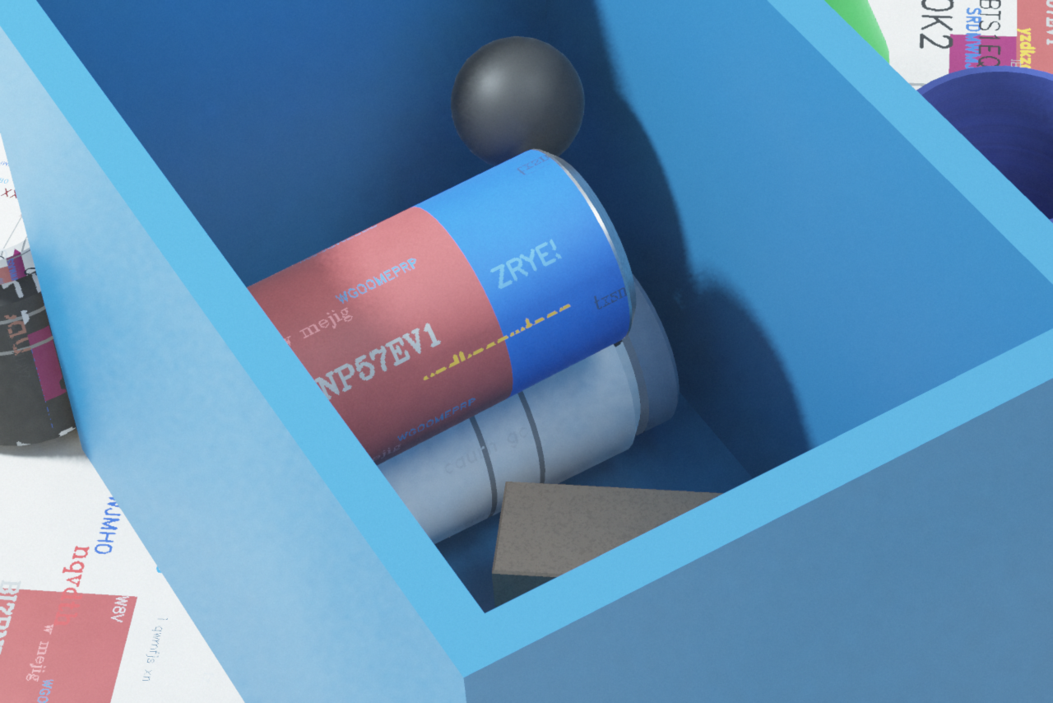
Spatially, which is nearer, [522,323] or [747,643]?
[747,643]

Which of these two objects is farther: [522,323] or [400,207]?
[400,207]

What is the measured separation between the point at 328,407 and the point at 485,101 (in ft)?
0.69

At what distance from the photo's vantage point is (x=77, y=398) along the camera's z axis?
0.97m

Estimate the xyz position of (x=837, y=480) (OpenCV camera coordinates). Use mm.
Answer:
(75, 31, 694)

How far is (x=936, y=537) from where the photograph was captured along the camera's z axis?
2.405 ft

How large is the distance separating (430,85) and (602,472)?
5.66 inches

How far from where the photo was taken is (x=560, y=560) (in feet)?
2.96

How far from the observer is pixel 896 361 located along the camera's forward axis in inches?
32.88

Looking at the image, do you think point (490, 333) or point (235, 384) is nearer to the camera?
point (235, 384)

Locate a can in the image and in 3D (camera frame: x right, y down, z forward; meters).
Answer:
(456, 301), at (-0.021, -0.015, 0.858)

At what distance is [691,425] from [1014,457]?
0.27 meters

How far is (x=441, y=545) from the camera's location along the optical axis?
0.96 meters

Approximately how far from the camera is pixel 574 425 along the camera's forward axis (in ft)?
3.06

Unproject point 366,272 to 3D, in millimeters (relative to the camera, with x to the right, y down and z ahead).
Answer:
(-48, -23, 859)

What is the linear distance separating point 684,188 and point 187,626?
0.22 meters

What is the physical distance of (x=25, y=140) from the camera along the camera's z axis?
858 millimetres

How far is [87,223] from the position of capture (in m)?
0.83
